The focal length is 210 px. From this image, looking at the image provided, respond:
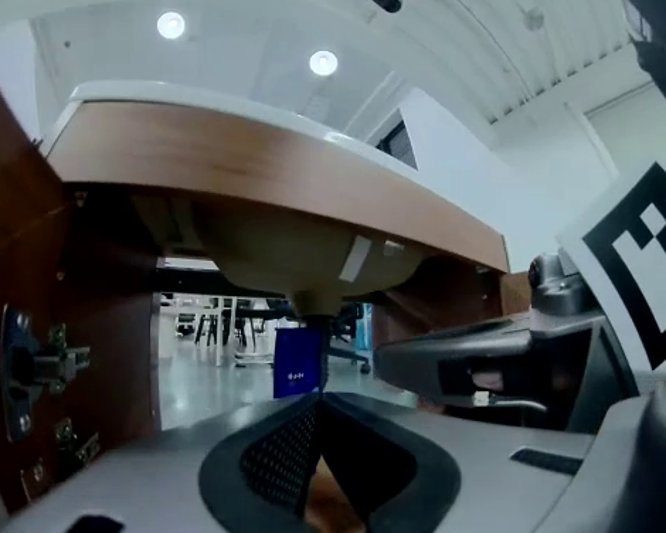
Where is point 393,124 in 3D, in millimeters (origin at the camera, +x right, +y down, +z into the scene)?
(1323, -3095, 4204)

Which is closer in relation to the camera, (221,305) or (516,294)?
(516,294)

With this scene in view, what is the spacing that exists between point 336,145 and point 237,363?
1.573 meters

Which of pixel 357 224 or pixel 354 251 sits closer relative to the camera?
pixel 357 224

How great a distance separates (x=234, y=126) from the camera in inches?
5.06

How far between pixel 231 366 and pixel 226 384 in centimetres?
48.2

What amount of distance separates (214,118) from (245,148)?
1.37 inches

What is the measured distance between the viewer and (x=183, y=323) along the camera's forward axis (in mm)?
4724

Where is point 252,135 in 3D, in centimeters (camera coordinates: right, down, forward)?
(-5.4, -9.4, 13.4)

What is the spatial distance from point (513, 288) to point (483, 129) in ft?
9.038

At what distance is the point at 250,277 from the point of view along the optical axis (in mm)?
280

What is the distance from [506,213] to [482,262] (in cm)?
263.1

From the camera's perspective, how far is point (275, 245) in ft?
0.756

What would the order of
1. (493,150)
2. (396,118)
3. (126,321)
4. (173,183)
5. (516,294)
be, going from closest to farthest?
(173,183) < (126,321) < (516,294) < (493,150) < (396,118)

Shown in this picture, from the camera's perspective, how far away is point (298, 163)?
0.481ft

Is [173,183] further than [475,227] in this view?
No

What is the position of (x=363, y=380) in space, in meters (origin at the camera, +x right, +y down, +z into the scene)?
(0.183, 0.651, 1.122)

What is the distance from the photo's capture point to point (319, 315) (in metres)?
0.307

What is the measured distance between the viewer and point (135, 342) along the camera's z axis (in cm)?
23.4

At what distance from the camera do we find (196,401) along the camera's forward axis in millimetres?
661

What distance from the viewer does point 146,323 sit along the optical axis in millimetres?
289

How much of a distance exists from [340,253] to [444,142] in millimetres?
3609

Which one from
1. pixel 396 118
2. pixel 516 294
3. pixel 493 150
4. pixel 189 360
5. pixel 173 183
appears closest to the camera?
pixel 173 183
